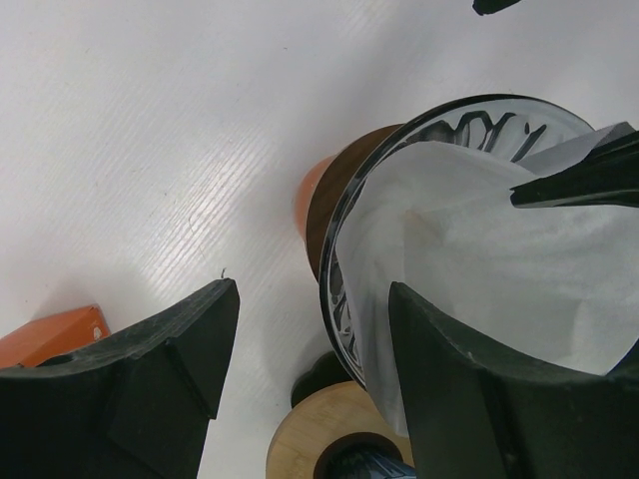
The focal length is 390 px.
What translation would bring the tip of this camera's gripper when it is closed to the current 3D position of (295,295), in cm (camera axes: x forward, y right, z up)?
(17.7, -1.9, -2.8)

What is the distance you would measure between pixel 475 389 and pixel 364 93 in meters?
0.283

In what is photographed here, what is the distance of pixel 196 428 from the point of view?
0.104 metres

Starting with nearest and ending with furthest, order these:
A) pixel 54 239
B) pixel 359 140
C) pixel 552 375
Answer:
pixel 552 375 → pixel 359 140 → pixel 54 239

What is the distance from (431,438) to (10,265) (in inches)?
13.01

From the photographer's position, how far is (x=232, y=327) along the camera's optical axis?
0.142m

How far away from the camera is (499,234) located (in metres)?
0.142

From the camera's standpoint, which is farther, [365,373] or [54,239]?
[54,239]

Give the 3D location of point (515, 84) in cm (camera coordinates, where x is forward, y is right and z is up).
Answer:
(32.3, 16.0, 13.3)

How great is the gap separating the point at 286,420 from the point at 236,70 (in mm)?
249

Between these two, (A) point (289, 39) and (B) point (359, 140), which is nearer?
(B) point (359, 140)

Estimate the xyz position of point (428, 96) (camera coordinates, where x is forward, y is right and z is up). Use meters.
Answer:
(0.315, 0.085, 0.119)

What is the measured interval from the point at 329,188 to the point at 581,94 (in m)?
0.290

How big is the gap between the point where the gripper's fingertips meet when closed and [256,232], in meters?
0.172

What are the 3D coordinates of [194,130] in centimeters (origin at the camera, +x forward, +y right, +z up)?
(29.3, -9.8, 8.5)

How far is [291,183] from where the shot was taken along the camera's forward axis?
310 mm

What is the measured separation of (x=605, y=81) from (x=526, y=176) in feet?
0.968

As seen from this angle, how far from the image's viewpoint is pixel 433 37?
1.009 feet

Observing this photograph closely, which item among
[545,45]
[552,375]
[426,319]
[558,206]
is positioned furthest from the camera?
[545,45]

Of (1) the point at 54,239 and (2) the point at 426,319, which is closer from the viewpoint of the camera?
(2) the point at 426,319

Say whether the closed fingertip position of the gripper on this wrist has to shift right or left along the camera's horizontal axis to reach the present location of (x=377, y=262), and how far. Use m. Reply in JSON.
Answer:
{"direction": "right", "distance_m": 0.024}

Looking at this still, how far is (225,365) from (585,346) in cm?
12.3

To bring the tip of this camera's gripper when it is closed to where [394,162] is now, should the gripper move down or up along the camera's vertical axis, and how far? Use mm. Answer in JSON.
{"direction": "up", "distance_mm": 42}

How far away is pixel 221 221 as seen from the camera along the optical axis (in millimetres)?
307

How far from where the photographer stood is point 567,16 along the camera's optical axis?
12.60 inches

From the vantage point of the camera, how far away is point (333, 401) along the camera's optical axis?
24.5 cm

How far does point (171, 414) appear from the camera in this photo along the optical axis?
0.087m
